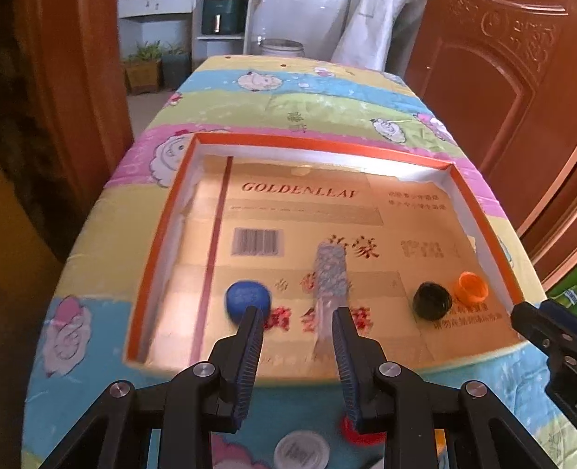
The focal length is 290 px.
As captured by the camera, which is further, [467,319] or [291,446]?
[467,319]

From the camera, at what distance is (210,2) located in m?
1.251

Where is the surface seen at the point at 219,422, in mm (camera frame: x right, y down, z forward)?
(-19, 51, 64)

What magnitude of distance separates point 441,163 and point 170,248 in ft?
0.992

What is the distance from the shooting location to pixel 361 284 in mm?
209

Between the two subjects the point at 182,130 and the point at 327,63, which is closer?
the point at 182,130

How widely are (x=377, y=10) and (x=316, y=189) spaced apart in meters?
1.482

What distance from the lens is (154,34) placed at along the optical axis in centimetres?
145.0

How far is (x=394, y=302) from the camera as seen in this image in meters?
0.199

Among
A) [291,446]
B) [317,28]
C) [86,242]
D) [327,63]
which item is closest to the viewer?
[291,446]

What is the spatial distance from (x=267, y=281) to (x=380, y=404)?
143 millimetres

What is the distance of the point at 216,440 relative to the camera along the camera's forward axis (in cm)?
13.3

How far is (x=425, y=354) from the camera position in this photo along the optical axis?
6.54 inches

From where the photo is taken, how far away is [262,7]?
5.092ft

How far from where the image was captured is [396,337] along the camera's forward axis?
0.176 meters

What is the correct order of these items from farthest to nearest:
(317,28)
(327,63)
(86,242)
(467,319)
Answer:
(317,28)
(327,63)
(86,242)
(467,319)

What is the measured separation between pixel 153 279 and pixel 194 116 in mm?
275

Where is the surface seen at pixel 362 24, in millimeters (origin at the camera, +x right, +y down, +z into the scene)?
(385, -1147, 1217)

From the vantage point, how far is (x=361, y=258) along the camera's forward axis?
0.226 metres

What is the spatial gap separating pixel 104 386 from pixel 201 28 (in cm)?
189.4

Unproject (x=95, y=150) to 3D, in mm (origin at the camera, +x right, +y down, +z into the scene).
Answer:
(-211, -92, 251)

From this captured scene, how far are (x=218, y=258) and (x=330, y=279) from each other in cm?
8.6

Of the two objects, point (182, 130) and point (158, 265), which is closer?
point (158, 265)
